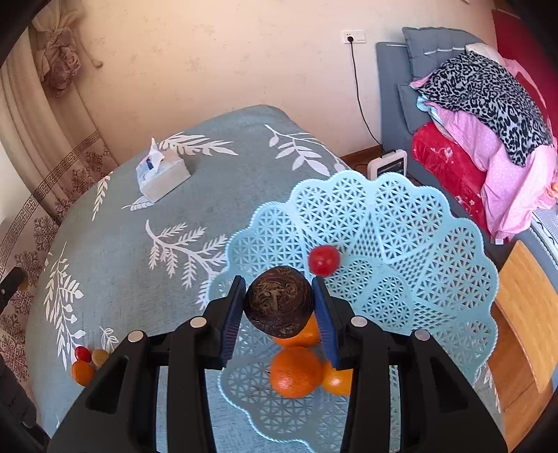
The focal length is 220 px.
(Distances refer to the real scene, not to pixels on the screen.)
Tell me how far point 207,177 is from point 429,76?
1.413m

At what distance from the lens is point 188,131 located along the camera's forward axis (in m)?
0.486

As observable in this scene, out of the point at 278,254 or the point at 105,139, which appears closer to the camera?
the point at 278,254

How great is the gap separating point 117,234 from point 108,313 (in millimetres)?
161

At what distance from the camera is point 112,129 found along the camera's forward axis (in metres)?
0.825

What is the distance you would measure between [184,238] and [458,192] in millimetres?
1278

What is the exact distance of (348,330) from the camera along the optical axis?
0.233ft

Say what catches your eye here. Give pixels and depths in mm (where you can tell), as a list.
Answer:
- light blue lattice basket (401,244): 171 mm
- wooden stool (527,314)
- dark brown round fruit (279,303): 101 mm
- red fruit (324,260): 177 mm

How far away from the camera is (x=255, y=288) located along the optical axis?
0.110 meters

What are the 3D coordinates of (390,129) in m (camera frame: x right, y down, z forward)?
(0.801, -0.698, 1.238)

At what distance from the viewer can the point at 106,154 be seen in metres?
0.849

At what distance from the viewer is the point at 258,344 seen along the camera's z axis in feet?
0.513

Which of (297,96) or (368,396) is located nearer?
(368,396)

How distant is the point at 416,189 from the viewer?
15.2 centimetres

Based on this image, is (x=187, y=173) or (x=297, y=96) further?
(x=297, y=96)

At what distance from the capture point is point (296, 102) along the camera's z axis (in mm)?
1083

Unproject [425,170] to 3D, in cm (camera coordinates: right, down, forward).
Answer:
(93.2, -36.3, 107.7)

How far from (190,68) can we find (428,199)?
115.1 cm
